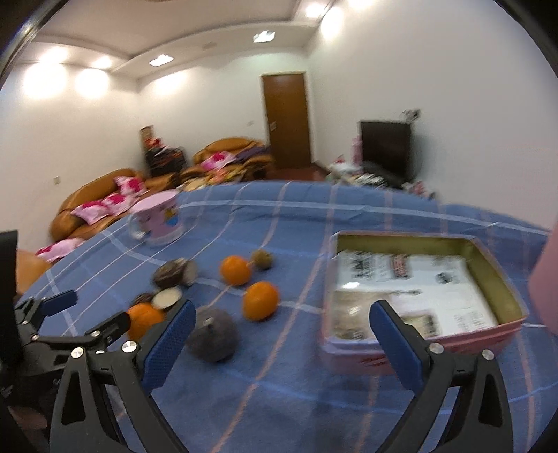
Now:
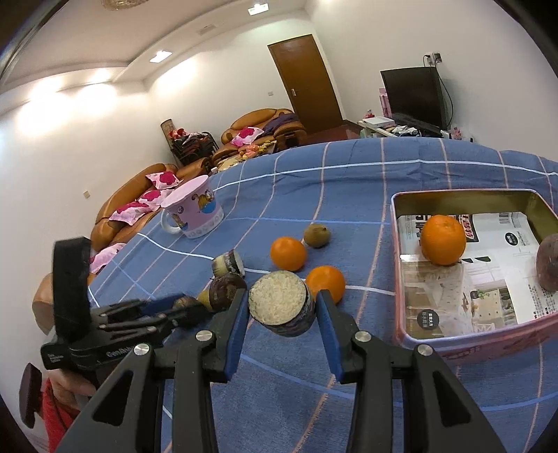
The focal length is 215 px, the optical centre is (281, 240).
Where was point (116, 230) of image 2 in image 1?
[76, 226]
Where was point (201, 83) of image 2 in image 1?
[189, 98]
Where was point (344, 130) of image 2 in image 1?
[313, 171]
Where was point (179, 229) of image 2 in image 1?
[141, 235]
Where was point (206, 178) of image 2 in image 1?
[175, 193]
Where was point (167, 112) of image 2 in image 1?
[151, 119]
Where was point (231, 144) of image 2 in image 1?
[201, 166]
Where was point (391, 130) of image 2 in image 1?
[357, 177]
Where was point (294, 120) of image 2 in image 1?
[266, 153]
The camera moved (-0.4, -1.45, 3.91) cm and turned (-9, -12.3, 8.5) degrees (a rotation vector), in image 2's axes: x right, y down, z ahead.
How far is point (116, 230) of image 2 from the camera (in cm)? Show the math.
Match in image 1: (76, 226)
Lens distortion: too large to triangulate
Depth by eye ≈ 183.1 cm
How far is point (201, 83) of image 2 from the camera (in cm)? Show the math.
Match in image 1: (189, 98)
Lens distortion: too large to triangulate
Depth by eye ≈ 316.9 cm
